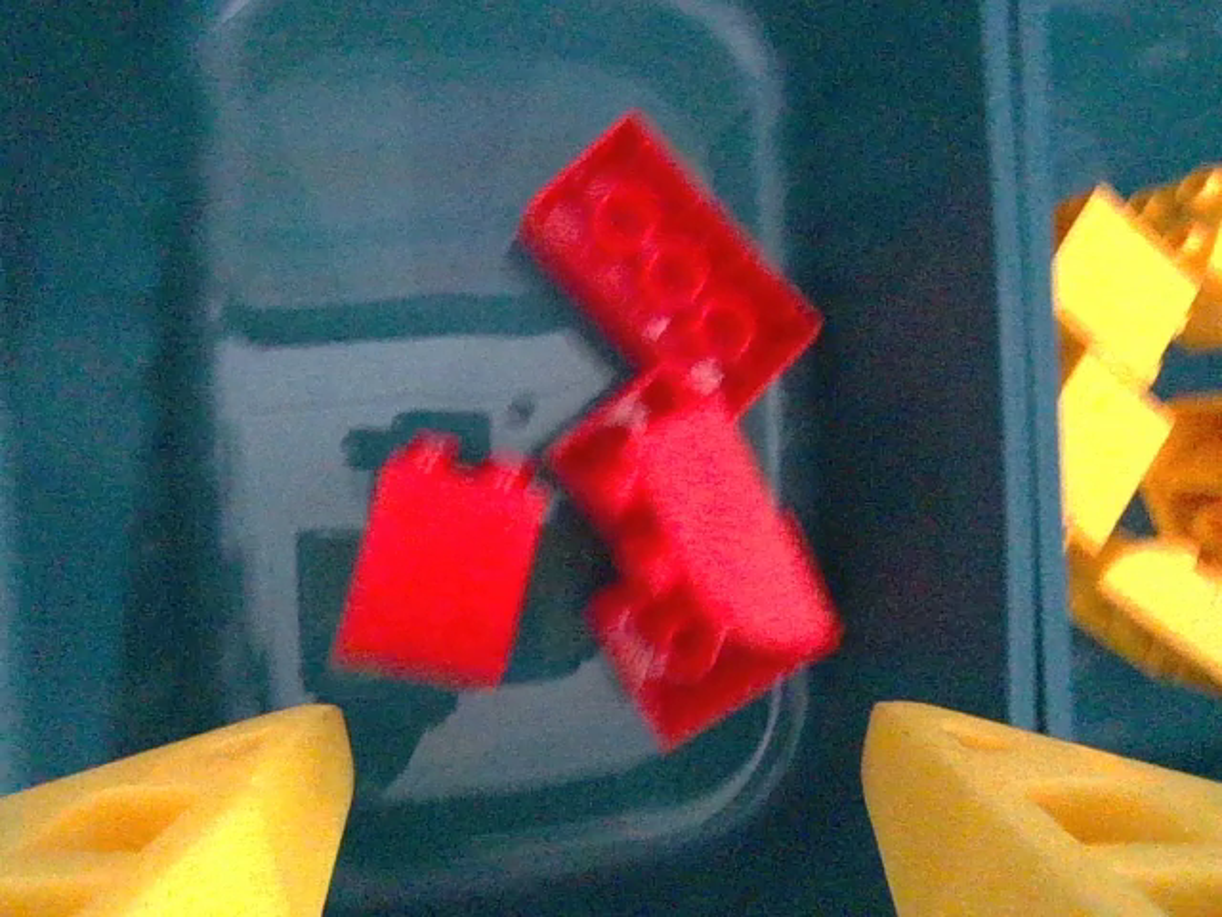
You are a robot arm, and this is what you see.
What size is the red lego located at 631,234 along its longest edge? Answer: 6.4cm.
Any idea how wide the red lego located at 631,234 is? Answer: 3.7cm.
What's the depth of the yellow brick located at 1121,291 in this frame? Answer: 17.6cm.
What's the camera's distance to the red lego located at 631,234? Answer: 16.1cm.
